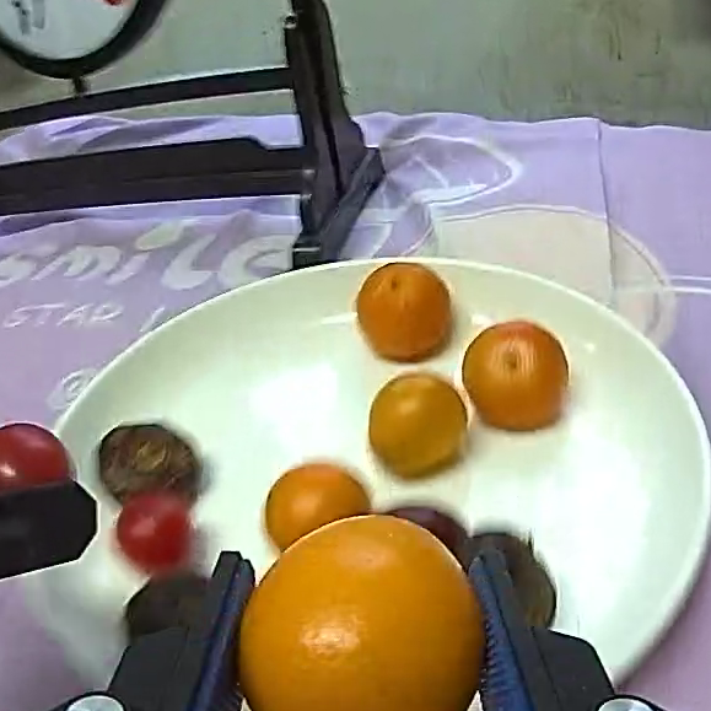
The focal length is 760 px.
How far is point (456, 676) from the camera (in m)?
0.10
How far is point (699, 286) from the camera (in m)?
0.35
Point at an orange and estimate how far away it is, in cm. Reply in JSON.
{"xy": [361, 629], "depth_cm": 9.3}
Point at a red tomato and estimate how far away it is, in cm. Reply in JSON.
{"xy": [14, 457], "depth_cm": 16.2}
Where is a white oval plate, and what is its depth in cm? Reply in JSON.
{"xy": [267, 373], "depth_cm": 35.3}
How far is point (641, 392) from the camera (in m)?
0.29
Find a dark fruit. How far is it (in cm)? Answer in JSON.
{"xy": [144, 457], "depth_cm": 28.8}
